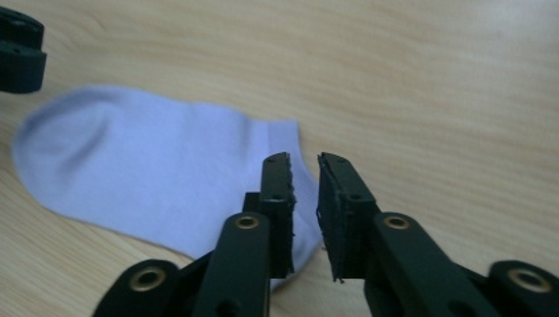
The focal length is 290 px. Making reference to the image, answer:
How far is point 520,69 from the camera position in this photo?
191mm

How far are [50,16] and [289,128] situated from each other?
23.1 cm

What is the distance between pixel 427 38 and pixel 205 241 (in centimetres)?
20.6

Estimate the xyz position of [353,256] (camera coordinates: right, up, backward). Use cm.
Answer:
(2.0, -2.6, -7.6)

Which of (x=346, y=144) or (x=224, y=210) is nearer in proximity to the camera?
(x=224, y=210)

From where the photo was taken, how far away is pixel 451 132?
16.6cm

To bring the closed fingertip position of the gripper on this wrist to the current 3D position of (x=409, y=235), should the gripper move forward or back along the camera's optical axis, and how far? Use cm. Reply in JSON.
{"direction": "back", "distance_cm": 4.8}

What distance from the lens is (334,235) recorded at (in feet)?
0.270

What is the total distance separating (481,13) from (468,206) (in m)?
0.171

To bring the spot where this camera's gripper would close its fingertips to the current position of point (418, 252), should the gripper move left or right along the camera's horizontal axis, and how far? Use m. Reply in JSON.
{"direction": "right", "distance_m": 0.020}

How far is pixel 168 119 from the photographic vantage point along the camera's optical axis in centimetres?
17.7

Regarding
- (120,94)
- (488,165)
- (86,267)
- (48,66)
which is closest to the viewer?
(86,267)

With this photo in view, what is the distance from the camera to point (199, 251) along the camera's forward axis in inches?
5.27

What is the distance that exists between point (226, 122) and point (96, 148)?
77 millimetres

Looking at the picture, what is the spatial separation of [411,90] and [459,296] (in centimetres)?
16.1

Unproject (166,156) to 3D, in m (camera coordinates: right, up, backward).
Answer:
(-0.064, 0.001, -0.163)

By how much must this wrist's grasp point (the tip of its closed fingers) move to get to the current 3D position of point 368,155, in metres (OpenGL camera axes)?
(0.041, 0.008, -0.047)

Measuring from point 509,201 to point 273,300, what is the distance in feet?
0.417

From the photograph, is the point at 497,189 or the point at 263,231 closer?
the point at 263,231

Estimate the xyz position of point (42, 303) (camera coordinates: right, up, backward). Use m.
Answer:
(-0.104, -0.064, -0.126)

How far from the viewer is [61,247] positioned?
0.138m

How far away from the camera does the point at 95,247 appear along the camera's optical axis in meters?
0.138

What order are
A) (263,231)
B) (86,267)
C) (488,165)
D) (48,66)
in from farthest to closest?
(48,66) → (488,165) → (86,267) → (263,231)

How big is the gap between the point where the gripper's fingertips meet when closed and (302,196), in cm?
2.8

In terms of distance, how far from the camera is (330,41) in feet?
0.691

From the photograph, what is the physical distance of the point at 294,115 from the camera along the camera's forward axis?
0.176m

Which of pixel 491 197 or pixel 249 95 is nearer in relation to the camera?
pixel 491 197
